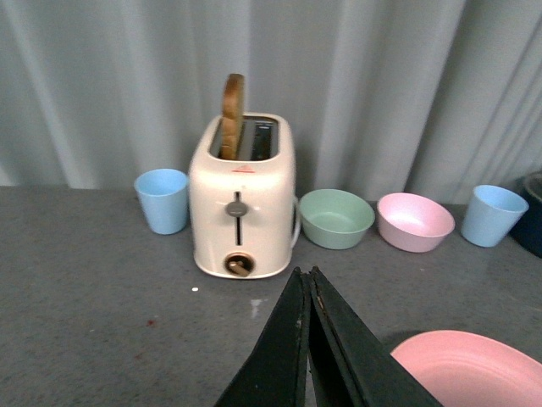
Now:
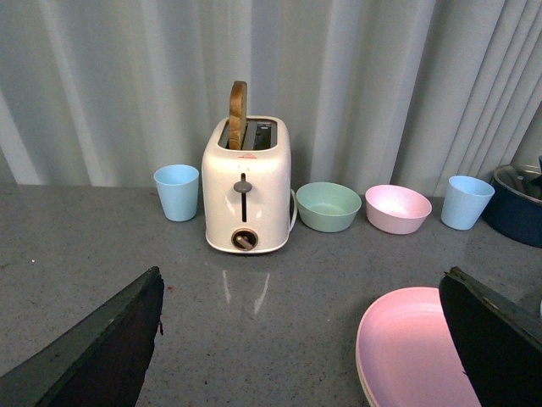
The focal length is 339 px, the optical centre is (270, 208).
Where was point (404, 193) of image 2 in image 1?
[422, 205]
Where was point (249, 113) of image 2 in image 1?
[246, 109]
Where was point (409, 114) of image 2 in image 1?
[430, 112]
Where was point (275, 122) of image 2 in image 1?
[277, 121]
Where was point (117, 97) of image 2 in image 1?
[93, 88]
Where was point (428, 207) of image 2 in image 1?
[450, 222]
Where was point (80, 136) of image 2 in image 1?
[52, 134]
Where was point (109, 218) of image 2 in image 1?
[86, 229]
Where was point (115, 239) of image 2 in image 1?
[91, 256]
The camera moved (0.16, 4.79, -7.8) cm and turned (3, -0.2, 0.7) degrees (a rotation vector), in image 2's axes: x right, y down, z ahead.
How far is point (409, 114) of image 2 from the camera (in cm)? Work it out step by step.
In image 1: (430, 112)
Lens distortion: small
Corrected for the turn = (430, 112) rotated by (-3, 0.2, -0.7) degrees = (428, 129)
Disparity in x = 428 - 409 = 19 px
Pixels from centre = 428 - 270 = 158 px
Depth = (focal length * move right - pixels from centre * move ahead) / disparity = (339 * 0.16 - 158 * (-7.8)) / 19 = (54.24 - (-1232.4)) / 19 = 1286.64 / 19 = 67.7 cm
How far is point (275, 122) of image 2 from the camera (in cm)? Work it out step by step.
In image 1: (277, 121)
Lens distortion: small
Corrected for the turn = (277, 121) rotated by (-3, 0.2, -0.7) degrees = (277, 140)
Disparity in y = 140 - 122 = 18 px
Pixels from centre = 140 - 208 = -68 px
Depth = (focal length * move down - pixels from centre * move ahead) / disparity = (339 * 4.79 - (-68) * (-7.8)) / 18 = (1623.81 - 530.4) / 18 = 1093.41 / 18 = 60.7 cm
